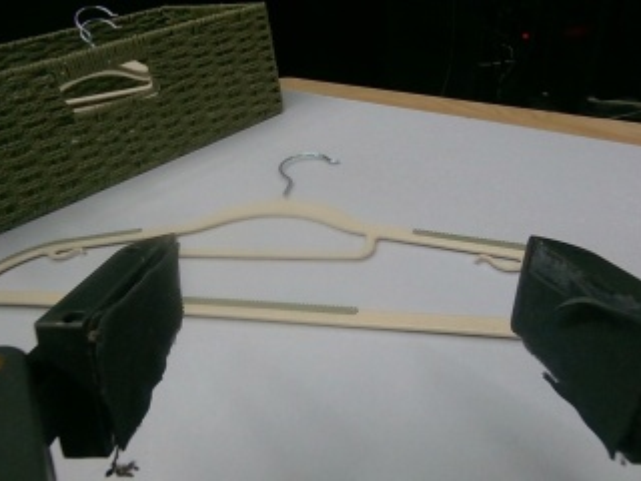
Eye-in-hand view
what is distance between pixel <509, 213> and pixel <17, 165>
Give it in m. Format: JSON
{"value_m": 0.387}
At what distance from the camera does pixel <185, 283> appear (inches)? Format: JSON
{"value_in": 11.0}
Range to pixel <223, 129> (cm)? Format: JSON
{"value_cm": 47.3}
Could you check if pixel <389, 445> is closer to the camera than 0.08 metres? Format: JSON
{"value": false}
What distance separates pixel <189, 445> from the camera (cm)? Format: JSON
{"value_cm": 18.6}
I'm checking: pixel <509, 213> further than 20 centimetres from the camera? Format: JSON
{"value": true}
